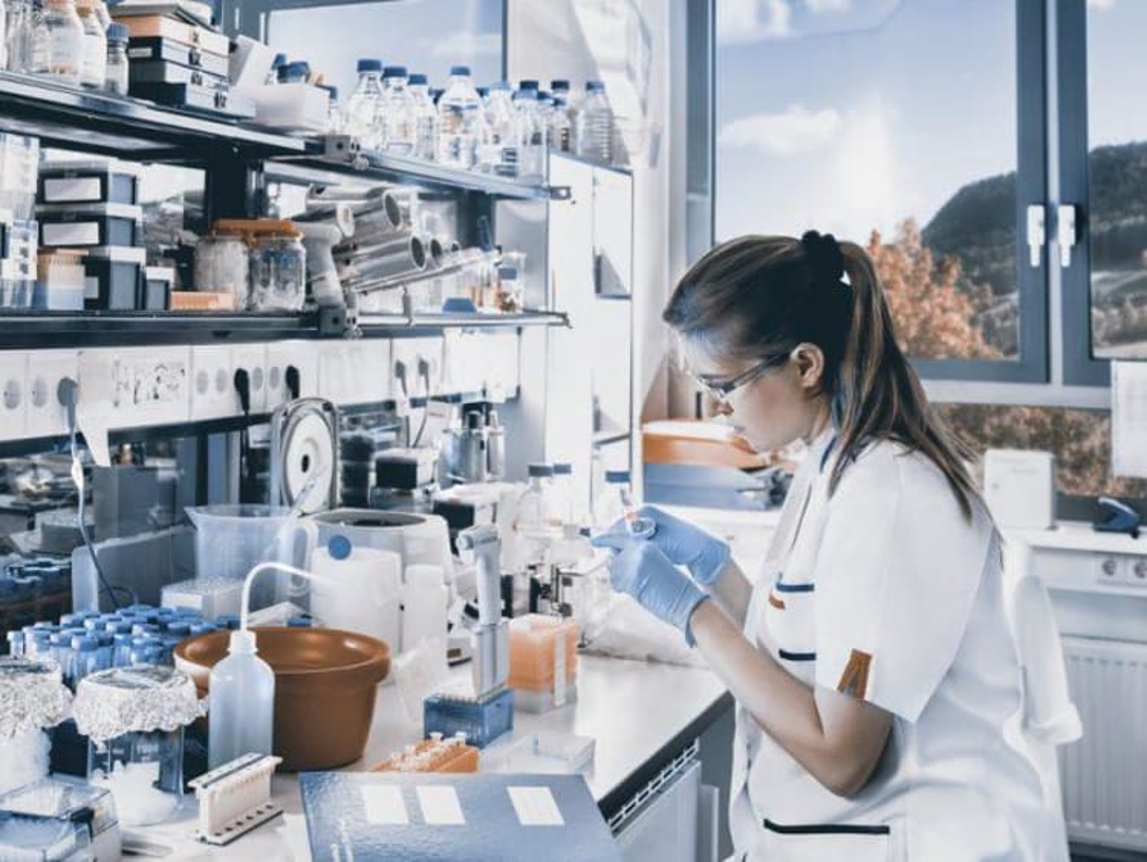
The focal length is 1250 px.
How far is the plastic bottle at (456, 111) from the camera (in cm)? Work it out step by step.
Endpoints: (461, 66), (458, 167)
True size ≈ 23.0 cm
Size in the image = sqrt((461 - 458)^2 + (167 - 66)^2) = 101 px
Depth = focal length * true size / size in the image = 1250 * 23.0 / 101 = 284.7 cm
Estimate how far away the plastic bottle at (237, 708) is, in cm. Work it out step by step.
Endpoints: (242, 629), (239, 758)
True size ≈ 15.9 cm
Size in the image = sqrt((242 - 239)^2 + (758 - 629)^2) = 129 px
Depth = focal length * true size / size in the image = 1250 * 15.9 / 129 = 154.1 cm
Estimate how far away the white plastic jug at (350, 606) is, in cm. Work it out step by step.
Endpoints: (390, 551), (391, 654)
True size ≈ 16.6 cm
Size in the image = sqrt((391 - 390)^2 + (654 - 551)^2) = 103 px
Depth = focal length * true size / size in the image = 1250 * 16.6 / 103 = 201.5 cm
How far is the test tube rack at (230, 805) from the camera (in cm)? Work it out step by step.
Endpoints: (235, 759), (234, 841)
True size ≈ 9.5 cm
Size in the image = sqrt((235 - 234)^2 + (841 - 759)^2) = 82 px
Depth = focal length * true size / size in the image = 1250 * 9.5 / 82 = 144.8 cm
